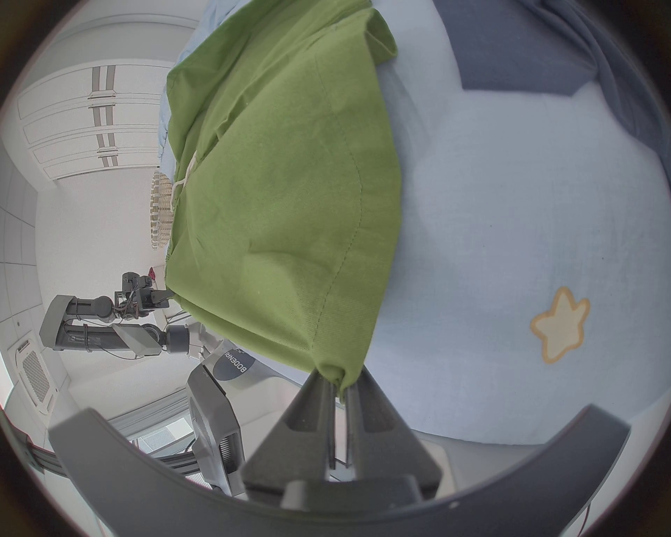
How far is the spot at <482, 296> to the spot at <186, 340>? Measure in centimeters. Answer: About 57.2 centimeters
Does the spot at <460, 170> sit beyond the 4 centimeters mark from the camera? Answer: Yes
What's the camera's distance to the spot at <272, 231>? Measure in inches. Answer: About 5.0 inches
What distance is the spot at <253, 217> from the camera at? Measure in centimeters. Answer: About 13.5 centimeters
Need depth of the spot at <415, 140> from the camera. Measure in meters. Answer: About 0.074 meters
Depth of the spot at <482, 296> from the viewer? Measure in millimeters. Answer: About 73 millimeters
